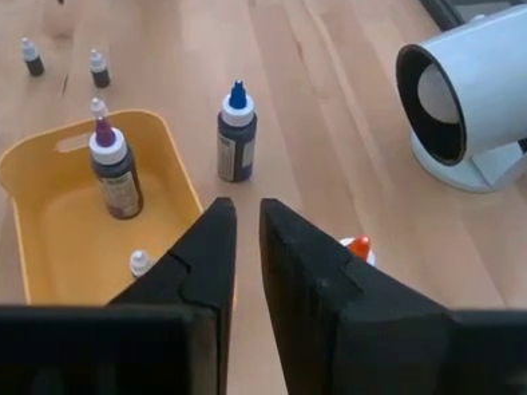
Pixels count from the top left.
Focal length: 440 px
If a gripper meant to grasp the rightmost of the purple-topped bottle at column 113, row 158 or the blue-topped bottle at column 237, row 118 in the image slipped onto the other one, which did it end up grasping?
The purple-topped bottle.
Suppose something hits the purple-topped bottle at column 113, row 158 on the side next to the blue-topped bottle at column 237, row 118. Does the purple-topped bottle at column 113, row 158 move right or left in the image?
Left.
